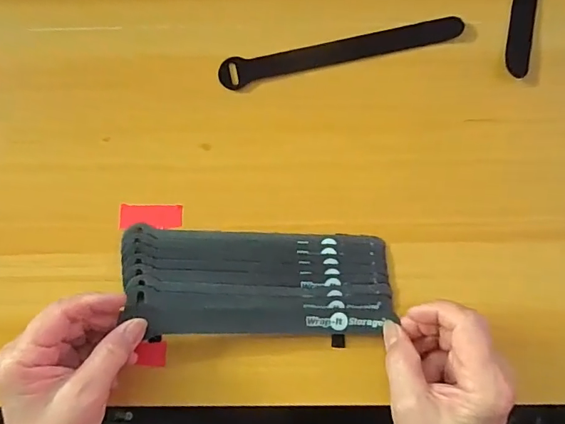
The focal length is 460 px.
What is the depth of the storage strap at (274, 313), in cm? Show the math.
Opposite edges: (119, 315), (393, 310)
True size ≈ 20.2 cm
Size in pixels = √((393 − 119)² + (315 − 310)²) = 274 px
Distance from the camera = focal length × true size ÷ size in pixels = 460 × 20.2 ÷ 274 = 33.9 cm
